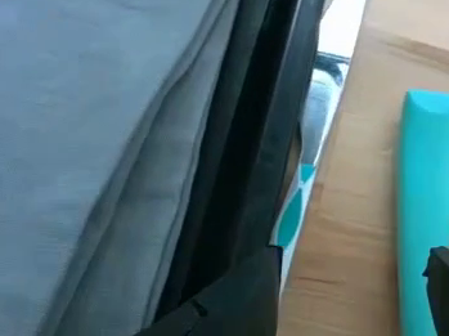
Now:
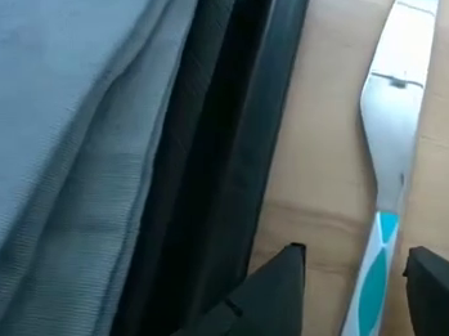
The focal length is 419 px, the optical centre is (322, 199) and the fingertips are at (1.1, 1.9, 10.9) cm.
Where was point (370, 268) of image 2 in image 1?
[289, 204]
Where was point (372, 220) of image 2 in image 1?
[295, 171]
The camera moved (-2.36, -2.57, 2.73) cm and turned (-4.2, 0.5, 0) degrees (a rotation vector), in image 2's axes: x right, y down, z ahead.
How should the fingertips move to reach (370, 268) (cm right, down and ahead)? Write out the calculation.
Match in image 1: (289, 204)
Lens distortion: small
Without the rotation = (289, 204) rotated by (4.2, -0.5, 0) degrees = (285, 173)
Parallax in y = 173 − 268 = -95 px
Pixels from centre = 173 − 199 = -26 px
Depth = (focal length × move down − pixels from centre × move ahead) ÷ parallax = (419 × (-2.57) − (-26) × 2.73) ÷ (-95) = (-1076.83 − (-70.98)) ÷ (-95) = -1005.85 ÷ (-95) = 10.6 cm
Right of the camera = (x − centre x) × depth ÷ focal length = (370 − 322) × 10.6 ÷ 419 = 1.2 cm
Down from the camera = (y − centre y) × depth ÷ focal length = (268 − 199) × 10.6 ÷ 419 = 1.7 cm
From the fingertips = (right, down, depth) − fingertips = (1.2, 1.7, 10.6) − (1.1, 1.9, 10.9) = (0.1, -0.2, -0.3) cm
If I closed now, would that point be between the fingertips? yes
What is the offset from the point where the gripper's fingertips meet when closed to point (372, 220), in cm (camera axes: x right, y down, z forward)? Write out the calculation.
Match in image 1: (295, 171)
Lens distortion: small
Without the rotation = (295, 171) rotated by (4.2, -0.5, 0) degrees = (291, 140)
Parallax in x = 291 − 372 = -81 px
Pixels from centre = 291 − 322 = -31 px
Depth = (focal length × move right − pixels from centre × move ahead) ÷ parallax = (419 × (-2.36) − (-31) × 2.73) ÷ (-81) = (-988.84 − (-84.63)) ÷ (-81) = -904.21 ÷ (-81) = 11.2 cm
Right of the camera = (x − centre x) × depth ÷ focal length = (372 − 322) × 11.2 ÷ 419 = 1.3 cm
Down from the camera = (y − centre y) × depth ÷ focal length = (220 − 199) × 11.2 ÷ 419 = 0.6 cm
From the fingertips = (right, down, depth) − fingertips = (1.3, 0.6, 11.2) − (1.1, 1.9, 10.9) = (0.2, -1.3, 0.3) cm
If I closed now, would that point be between the fingertips? maybe
